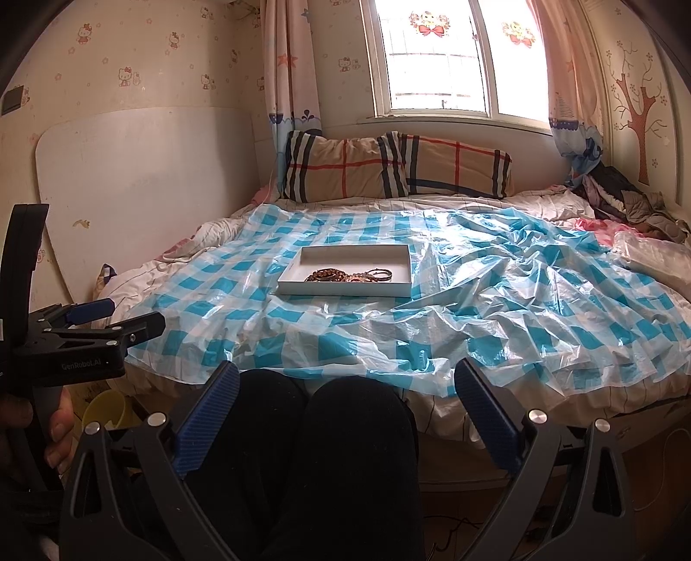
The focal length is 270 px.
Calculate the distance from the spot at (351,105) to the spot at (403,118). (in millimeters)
299 millimeters

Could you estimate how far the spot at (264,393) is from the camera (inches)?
11.7 inches

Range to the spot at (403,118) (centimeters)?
119.9 centimeters

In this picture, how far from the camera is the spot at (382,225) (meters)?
0.953 meters

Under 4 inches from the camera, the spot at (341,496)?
No

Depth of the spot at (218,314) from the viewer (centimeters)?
50.5 centimeters

